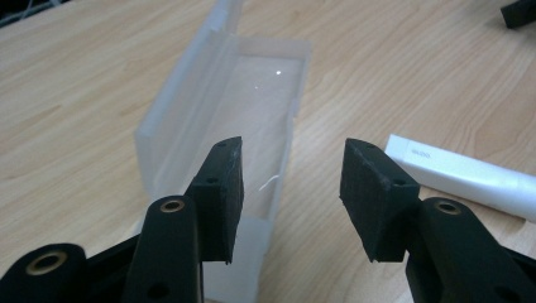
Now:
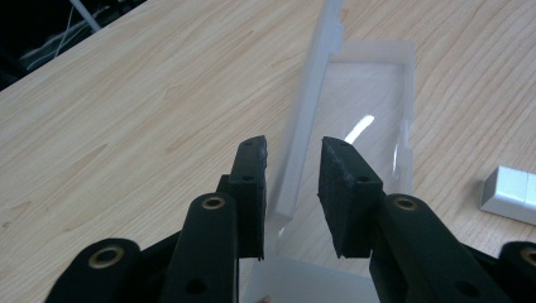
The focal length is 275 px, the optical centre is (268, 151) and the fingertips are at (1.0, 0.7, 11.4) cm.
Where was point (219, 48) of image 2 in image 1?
[182, 31]
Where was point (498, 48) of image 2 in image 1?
[411, 54]
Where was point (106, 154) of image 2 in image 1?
[59, 114]
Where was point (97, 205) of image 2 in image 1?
[46, 156]
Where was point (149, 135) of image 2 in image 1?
[105, 100]
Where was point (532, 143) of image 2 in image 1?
[422, 124]
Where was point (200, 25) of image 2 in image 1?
[166, 10]
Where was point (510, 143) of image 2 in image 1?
[407, 123]
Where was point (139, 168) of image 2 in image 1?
[92, 127]
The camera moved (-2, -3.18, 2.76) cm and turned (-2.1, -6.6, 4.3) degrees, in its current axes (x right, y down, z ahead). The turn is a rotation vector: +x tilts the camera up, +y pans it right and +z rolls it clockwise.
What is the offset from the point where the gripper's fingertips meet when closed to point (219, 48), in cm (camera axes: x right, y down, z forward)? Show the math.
In image 1: (182, 31)
Lens distortion: small
With the camera's turn undone = (182, 31) rotated by (2.1, 6.6, -4.3) degrees = (206, 28)
Parallax in y = 28 - 48 = -20 px
Pixels from centre = 28 - 151 = -123 px
Depth = (focal length × move down - pixels from centre × move ahead) / parallax = (275 × (-3.18) - (-123) × 2.76) / (-20) = (-874.5 - (-339.48)) / (-20) = -535.02 / (-20) = 26.8 cm
Right of the camera = (x - centre x) × depth / focal length = (219 - 268) × 26.8 / 275 = -4.8 cm
Down from the camera = (y - centre y) × depth / focal length = (48 - 151) × 26.8 / 275 = -10.0 cm
From the fingertips = (right, down, depth) - fingertips = (-4.8, -10.0, 26.8) - (1.0, 0.7, 11.4) = (-5.8, -10.7, 15.4) cm
Would the fingertips close on that exact spot? no
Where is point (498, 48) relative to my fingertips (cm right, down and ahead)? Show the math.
In image 1: (411, 54)
Lens distortion: small
With the camera's turn undone = (411, 54) rotated by (2.1, 6.6, -4.3) degrees = (448, 23)
Parallax in x = 448 - 498 = -50 px
Pixels from centre = 448 - 268 = 180 px
Depth = (focal length × move right - pixels from centre × move ahead) / parallax = (275 × (-2) - 180 × 2.76) / (-50) = (-550 - 496.8) / (-50) = -1046.8 / (-50) = 20.9 cm
Right of the camera ≈ 17.7 cm
Down from the camera ≈ -8.0 cm
From the fingertips = (right, down, depth) - fingertips = (17.7, -8.0, 20.9) - (1.0, 0.7, 11.4) = (16.7, -8.7, 9.5) cm
Would the fingertips close on that exact spot? no
